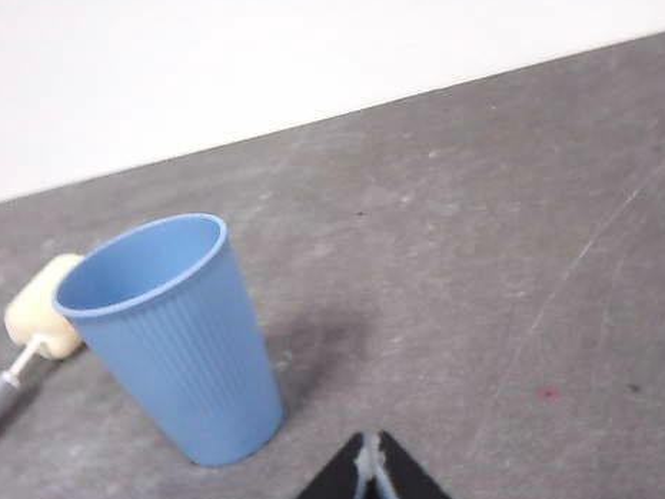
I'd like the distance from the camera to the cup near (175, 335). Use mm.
271 millimeters
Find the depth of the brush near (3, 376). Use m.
0.422 meters
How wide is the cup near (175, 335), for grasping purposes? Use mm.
70 millimeters
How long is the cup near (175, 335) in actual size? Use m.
0.124 meters
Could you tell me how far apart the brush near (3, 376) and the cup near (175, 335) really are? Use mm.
220 millimeters
